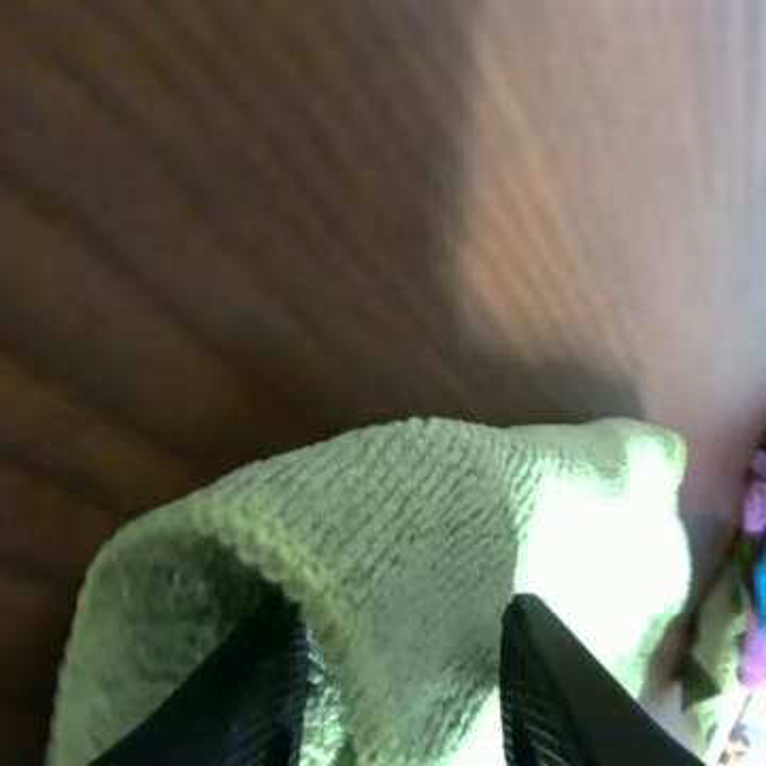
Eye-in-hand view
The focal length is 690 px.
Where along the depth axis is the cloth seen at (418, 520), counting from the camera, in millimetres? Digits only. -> 93
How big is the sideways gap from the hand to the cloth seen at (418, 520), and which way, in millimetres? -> right: 4
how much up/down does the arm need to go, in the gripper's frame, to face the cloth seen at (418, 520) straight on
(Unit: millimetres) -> up: 15
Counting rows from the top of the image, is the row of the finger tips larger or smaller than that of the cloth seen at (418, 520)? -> larger
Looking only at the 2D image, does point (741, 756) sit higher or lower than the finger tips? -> lower
